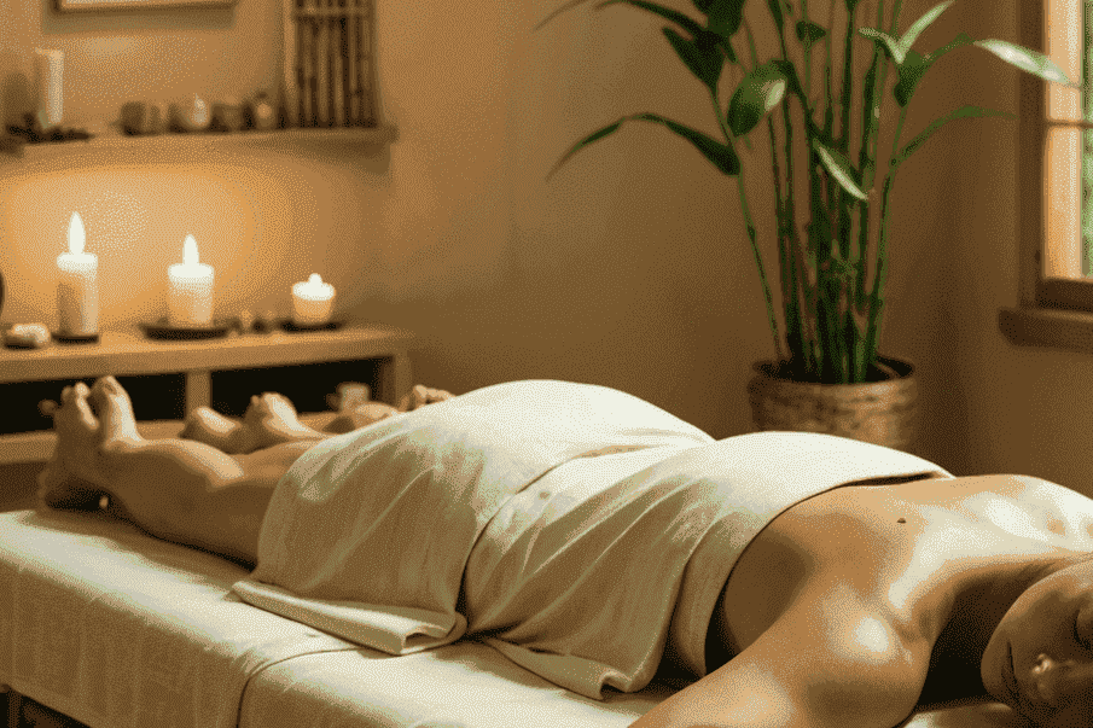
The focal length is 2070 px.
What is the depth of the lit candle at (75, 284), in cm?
383.4
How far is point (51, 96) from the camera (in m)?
3.93
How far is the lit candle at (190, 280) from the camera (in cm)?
395.1
